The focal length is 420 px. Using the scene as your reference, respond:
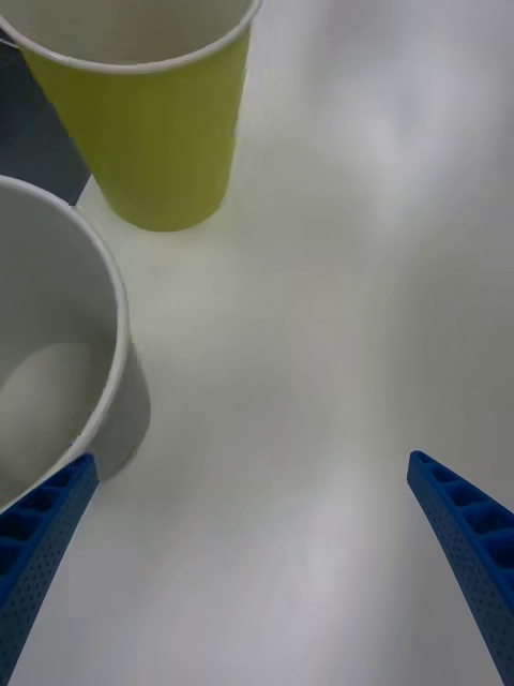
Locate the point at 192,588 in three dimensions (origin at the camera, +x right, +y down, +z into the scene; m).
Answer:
(-0.059, 0.227, 0.390)

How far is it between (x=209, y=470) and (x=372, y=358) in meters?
0.22

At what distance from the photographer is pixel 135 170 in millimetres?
403

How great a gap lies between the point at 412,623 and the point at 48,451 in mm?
390

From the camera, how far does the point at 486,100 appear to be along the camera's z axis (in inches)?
24.72

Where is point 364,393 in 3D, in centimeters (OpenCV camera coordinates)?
(12.0, 5.4, 46.4)

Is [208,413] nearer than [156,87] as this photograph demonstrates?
No

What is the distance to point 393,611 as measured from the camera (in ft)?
1.30

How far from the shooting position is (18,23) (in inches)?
13.22

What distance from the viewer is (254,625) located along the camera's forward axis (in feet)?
1.26

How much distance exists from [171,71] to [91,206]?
0.27m

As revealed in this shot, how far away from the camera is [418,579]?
0.41m

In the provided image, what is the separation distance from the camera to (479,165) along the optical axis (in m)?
0.58

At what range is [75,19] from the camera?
15.63 inches

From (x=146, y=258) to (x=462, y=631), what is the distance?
1.663ft

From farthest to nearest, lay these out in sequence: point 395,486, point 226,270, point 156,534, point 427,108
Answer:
1. point 427,108
2. point 226,270
3. point 395,486
4. point 156,534

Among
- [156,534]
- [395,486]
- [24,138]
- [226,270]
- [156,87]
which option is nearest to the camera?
[156,87]

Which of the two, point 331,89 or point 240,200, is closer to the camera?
point 240,200

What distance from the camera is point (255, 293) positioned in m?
0.49

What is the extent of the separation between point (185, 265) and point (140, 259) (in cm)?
5.4

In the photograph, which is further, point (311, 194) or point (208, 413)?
point (311, 194)

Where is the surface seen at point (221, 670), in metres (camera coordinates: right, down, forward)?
(-0.031, 0.289, 0.371)

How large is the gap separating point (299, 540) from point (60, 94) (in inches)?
17.25
